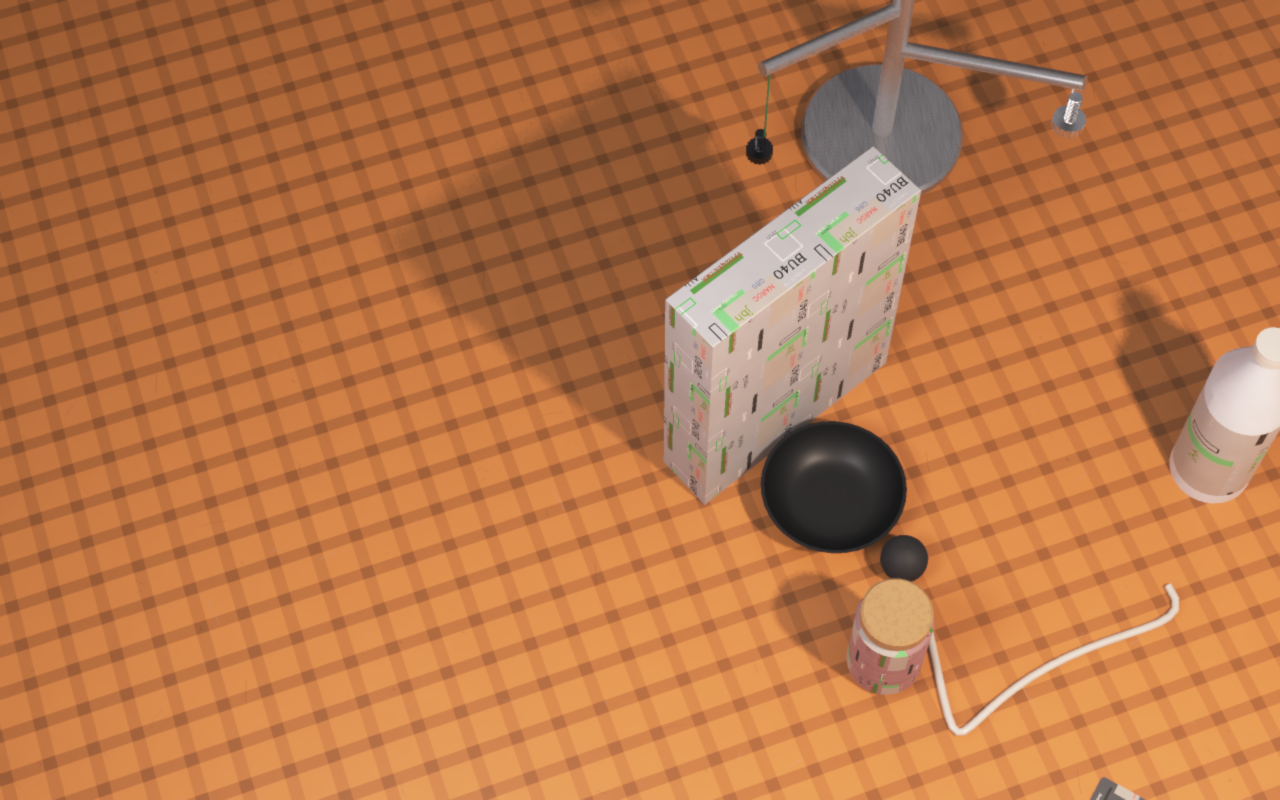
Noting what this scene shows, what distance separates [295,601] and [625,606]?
0.28 meters

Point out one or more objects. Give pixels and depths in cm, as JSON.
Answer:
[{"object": "bowl", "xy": [833, 487], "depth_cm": 180.2}]

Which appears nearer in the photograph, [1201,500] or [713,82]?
[1201,500]

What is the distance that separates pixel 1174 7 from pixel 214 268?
948 millimetres

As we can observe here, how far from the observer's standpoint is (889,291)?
5.679 feet

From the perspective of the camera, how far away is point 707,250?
191.6 cm

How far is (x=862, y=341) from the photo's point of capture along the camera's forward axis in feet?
5.82

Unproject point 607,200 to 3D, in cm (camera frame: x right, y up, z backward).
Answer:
(-3.0, 18.4, -194.2)

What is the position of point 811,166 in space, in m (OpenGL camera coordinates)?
(0.159, 0.217, -1.958)

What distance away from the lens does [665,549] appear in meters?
1.78

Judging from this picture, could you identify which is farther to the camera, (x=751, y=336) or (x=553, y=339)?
(x=553, y=339)

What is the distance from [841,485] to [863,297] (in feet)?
0.61

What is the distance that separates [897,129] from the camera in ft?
6.43

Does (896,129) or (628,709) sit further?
(896,129)

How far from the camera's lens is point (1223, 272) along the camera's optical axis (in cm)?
190.3

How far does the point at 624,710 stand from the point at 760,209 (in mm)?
496

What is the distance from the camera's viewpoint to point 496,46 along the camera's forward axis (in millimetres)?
2023

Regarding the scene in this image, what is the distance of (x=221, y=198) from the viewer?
6.381 feet
